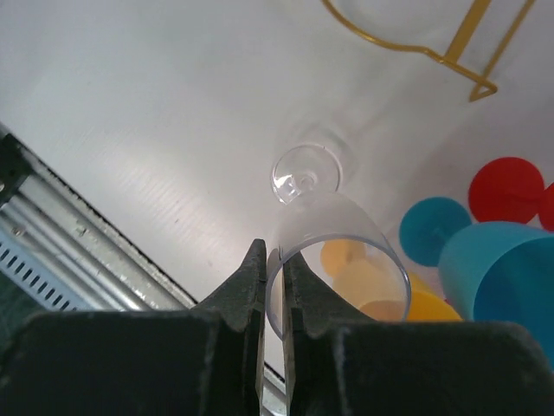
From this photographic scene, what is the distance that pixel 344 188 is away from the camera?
347 mm

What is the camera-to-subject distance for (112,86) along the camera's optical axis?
1.114ft

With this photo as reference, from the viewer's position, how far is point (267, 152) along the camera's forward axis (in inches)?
13.58

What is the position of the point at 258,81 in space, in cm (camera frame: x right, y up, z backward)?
(-2.1, 12.5, -33.3)

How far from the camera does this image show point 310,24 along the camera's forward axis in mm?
321

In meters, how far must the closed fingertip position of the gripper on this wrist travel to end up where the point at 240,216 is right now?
0.213

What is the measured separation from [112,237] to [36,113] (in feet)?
0.491

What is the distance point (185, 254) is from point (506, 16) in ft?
1.291

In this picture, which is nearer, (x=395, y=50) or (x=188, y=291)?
(x=395, y=50)

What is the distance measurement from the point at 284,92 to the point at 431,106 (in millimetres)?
145

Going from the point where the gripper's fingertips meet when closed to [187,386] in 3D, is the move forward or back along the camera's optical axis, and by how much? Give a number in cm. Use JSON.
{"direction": "back", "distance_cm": 11.4}

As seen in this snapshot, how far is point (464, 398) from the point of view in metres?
0.029

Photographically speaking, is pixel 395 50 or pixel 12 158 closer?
pixel 395 50

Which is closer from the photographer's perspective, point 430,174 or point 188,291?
point 430,174

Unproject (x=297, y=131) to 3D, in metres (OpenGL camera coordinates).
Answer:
(0.018, 0.077, -0.340)

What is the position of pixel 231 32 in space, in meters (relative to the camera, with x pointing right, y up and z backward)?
(-0.047, 0.170, -0.326)

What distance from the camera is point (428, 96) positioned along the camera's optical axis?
0.329 meters

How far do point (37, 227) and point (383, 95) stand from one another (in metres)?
0.393

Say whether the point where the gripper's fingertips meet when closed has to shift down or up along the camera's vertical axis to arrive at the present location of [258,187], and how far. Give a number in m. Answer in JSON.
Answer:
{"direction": "up", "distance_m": 0.038}

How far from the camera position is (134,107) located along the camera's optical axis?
34.2cm

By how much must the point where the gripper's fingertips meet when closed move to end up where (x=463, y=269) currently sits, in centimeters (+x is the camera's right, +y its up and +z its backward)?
(11.8, -2.2, -6.2)

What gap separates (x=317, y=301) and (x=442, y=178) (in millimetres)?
308

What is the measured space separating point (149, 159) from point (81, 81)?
0.103 metres

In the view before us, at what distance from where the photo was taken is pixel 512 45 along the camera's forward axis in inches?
12.49

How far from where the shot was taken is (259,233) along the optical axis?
361 mm
